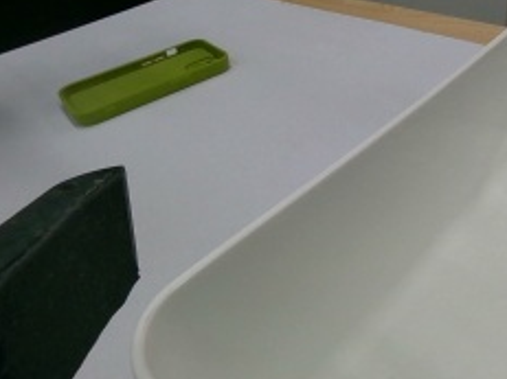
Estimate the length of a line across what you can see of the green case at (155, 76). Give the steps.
Real span: about 15.3 cm
Edges: (67, 110), (223, 51)
Apparent span = sqrt((223 - 67)^2 + (110 - 51)^2) = 167 px
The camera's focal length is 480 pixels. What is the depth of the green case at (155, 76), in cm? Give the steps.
Depth = focal length * real span / apparent span = 480 * 15.3 / 167 = 44.0 cm
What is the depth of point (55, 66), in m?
0.52
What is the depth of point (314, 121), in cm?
36.9
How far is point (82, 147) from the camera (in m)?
0.38
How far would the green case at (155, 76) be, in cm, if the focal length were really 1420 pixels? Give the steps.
Depth = focal length * real span / apparent span = 1420 * 15.3 / 167 = 130.1 cm
